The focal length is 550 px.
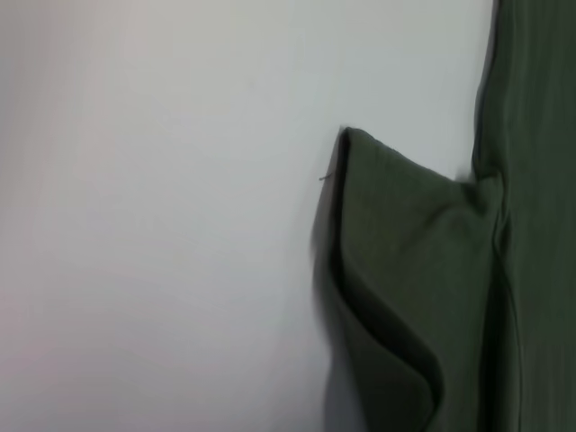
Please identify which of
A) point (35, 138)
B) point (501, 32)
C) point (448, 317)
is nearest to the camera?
point (35, 138)

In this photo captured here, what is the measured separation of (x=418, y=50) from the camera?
0.250m

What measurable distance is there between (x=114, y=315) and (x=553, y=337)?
22.8 cm

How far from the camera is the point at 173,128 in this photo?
16.3 cm

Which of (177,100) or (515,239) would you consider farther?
(515,239)

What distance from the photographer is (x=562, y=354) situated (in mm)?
284

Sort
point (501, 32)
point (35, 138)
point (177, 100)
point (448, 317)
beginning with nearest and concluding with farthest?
point (35, 138) → point (177, 100) → point (448, 317) → point (501, 32)

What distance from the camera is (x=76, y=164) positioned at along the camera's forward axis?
14.4 cm

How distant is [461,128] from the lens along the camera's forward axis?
263 mm

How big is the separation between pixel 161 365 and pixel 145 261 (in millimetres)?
29

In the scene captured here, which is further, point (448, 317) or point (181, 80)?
point (448, 317)

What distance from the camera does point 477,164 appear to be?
0.266 m

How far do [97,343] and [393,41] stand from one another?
0.571ft

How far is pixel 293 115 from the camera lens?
0.641 ft

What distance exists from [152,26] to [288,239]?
0.260 ft

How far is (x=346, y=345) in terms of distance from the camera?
199mm

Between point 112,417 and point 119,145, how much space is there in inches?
2.84

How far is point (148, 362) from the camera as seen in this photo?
0.492 feet

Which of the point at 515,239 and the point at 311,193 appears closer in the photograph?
the point at 311,193

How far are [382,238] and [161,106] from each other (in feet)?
0.328

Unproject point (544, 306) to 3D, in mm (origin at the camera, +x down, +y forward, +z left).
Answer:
(44, 277, -132)

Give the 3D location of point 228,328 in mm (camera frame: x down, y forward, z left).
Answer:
(33, 167, 16)

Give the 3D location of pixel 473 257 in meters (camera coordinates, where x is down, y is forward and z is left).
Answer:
(0.018, 0.249, -0.087)
